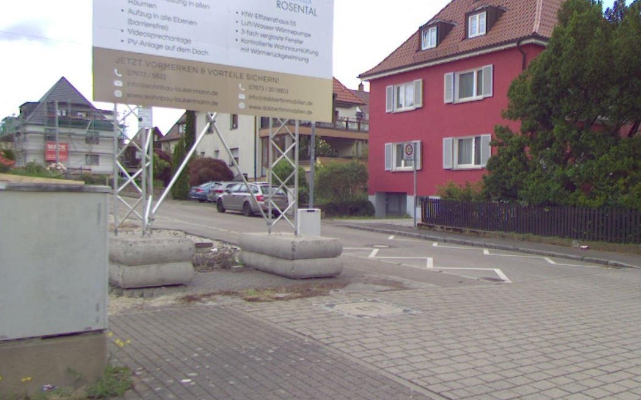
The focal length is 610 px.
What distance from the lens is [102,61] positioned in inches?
339

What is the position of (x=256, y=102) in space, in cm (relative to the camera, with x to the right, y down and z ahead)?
(-102, -152, 991)

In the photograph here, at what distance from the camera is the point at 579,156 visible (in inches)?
674

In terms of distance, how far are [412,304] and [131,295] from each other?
367cm

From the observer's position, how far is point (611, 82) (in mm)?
15103

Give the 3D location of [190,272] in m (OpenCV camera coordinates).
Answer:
(-1.82, 0.99, 8.68)

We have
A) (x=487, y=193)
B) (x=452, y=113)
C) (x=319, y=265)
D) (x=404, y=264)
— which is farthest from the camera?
(x=452, y=113)

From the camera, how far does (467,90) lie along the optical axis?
26837 mm

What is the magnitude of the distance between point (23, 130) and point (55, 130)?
339 cm

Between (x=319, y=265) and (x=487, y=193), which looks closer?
(x=319, y=265)

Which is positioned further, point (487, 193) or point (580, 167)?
point (487, 193)

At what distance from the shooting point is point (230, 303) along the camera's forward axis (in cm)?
741

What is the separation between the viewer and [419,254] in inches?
559

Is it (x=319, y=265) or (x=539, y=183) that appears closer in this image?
(x=319, y=265)

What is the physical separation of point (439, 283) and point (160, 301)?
4494 mm

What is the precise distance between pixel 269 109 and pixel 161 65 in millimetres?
1847

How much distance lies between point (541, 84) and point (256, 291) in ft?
39.4

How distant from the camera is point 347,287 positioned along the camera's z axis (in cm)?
877

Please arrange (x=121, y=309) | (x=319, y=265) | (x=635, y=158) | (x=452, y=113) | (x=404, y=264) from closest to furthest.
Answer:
1. (x=121, y=309)
2. (x=319, y=265)
3. (x=404, y=264)
4. (x=635, y=158)
5. (x=452, y=113)

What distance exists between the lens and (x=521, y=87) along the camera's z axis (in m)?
17.7

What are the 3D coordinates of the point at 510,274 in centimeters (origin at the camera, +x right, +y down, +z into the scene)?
(365, 137, 1144)

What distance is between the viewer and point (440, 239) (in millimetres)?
18531

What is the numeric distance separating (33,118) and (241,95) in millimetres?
72088
